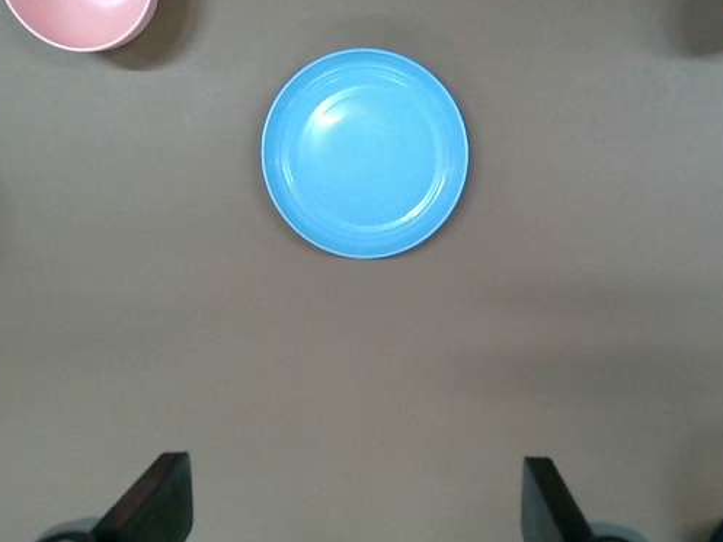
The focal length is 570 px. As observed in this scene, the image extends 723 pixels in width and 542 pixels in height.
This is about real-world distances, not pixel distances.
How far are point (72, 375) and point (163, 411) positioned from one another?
10.6 centimetres

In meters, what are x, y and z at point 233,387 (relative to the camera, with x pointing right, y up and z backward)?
(-0.139, -0.128, -0.628)

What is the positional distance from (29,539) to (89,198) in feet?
1.36

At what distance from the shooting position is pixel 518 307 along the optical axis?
0.59 meters

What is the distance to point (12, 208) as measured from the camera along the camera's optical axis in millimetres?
601

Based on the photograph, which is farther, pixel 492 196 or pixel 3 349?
pixel 3 349

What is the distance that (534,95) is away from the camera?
54.4 cm

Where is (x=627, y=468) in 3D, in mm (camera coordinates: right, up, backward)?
(303, -225, -620)

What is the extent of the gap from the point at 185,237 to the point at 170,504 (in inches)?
19.07

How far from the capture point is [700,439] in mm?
608

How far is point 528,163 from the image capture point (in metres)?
0.56

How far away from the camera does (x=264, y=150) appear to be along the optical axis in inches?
21.79

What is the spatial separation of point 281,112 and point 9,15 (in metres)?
0.28

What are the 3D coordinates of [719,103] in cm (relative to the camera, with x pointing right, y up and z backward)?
(35.7, 16.7, -53.4)

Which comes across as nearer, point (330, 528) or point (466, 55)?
point (466, 55)

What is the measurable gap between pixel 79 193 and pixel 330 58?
29.3cm

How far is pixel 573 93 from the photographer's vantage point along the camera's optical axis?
21.31 inches

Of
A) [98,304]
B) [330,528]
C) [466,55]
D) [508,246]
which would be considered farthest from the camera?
[330,528]

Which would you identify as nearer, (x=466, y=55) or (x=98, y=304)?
(x=466, y=55)

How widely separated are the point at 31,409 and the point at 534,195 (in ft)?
1.96

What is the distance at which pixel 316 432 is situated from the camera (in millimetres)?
633

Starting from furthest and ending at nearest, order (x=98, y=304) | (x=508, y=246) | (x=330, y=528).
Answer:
(x=330, y=528) → (x=98, y=304) → (x=508, y=246)

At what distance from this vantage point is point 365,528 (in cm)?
65.5
